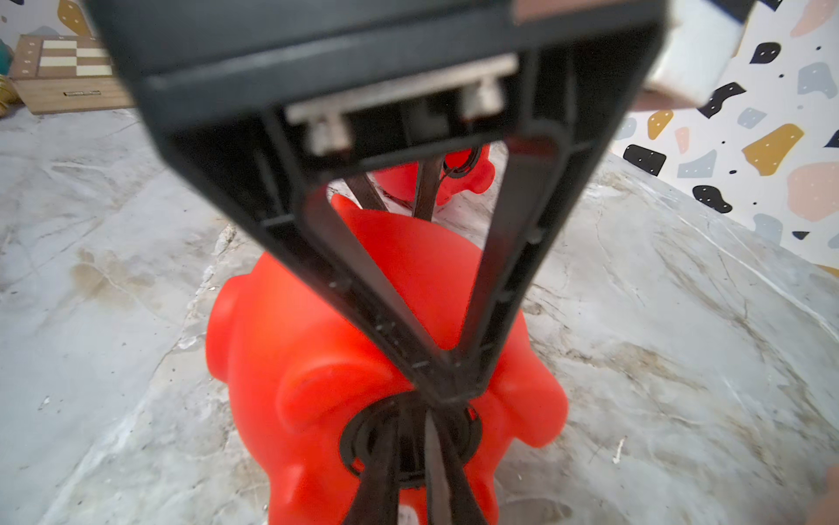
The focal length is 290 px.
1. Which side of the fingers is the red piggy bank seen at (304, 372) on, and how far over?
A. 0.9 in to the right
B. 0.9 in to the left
B
